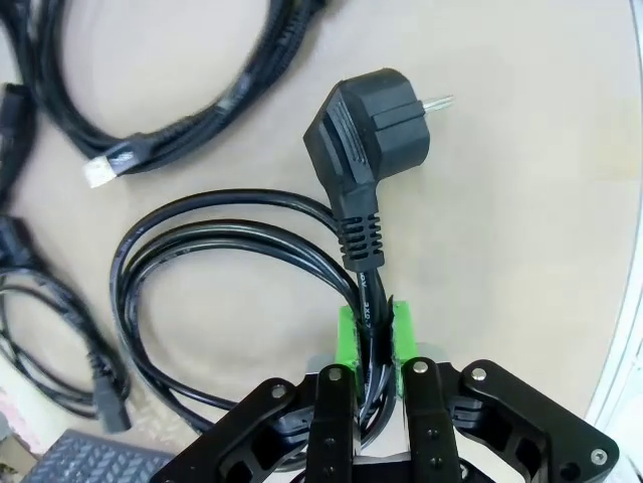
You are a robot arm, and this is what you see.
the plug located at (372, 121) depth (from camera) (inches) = 4.3
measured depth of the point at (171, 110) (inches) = 6.3
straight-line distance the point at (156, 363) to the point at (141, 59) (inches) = 7.5
